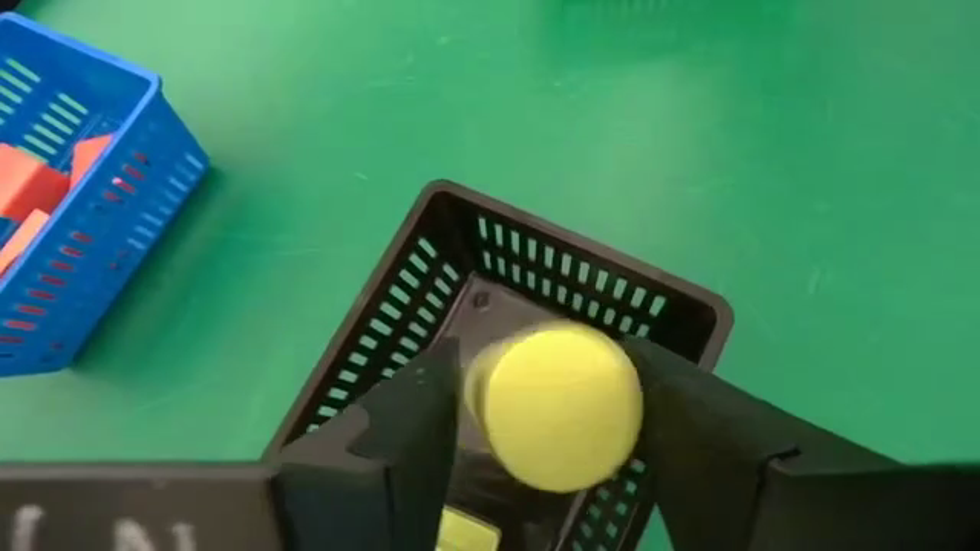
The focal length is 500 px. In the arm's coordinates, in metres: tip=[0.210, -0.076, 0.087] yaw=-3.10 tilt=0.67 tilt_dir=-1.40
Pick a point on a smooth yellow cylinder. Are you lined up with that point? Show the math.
Smooth yellow cylinder: pixel (555, 403)
Where the gripper would land, going straight down: (539, 366)
Gap right in the picture ≈ 0.003 m
Gap up in the picture ≈ -0.010 m
Picture right, in the arm's axes = (cos(yaw), sin(yaw)) = (cos(-3.10), sin(-3.10)) = (-0.999, -0.042)
Picture up, in the arm's axes = (-sin(yaw), cos(yaw)) = (0.042, -0.999)
Move = gap right × picture right + gap up × picture up = 0.003 × (-0.999, -0.042) + (-0.010) × (0.042, -0.999) = (-0.003, 0.010) m
Goal = tip + move = (0.210, -0.076) + (-0.003, 0.010) = (0.207, -0.066) m
Distance to move = √((-0.003)² + 0.010²) = 0.010 m
Lined up (within 0.02 m)? 0.010 < 0.02, so yes
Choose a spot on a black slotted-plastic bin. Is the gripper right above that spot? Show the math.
Black slotted-plastic bin: pixel (613, 306)
Where the gripper would land, going straight down: (539, 366)
Gap right in the picture ≈ 0.026 m
Gap up in the picture ≈ 0.031 m
Picture right, in the arm's axes = (cos(yaw), sin(yaw)) = (cos(-3.10), sin(-3.10)) = (-0.999, -0.042)
Picture up, in the arm's axes = (-sin(yaw), cos(yaw)) = (0.042, -0.999)
Move = gap right × picture right + gap up × picture up = 0.026 × (-0.999, -0.042) + 0.031 × (0.042, -0.999) = (-0.025, -0.032) m
Goal = tip + move = (0.210, -0.076) + (-0.025, -0.032) = (0.185, -0.108) m
Distance to move = √((-0.025)² + (-0.032)²) = 0.041 m
Lined up (within 0.02 m)? 0.041 ≥ 0.02, so no
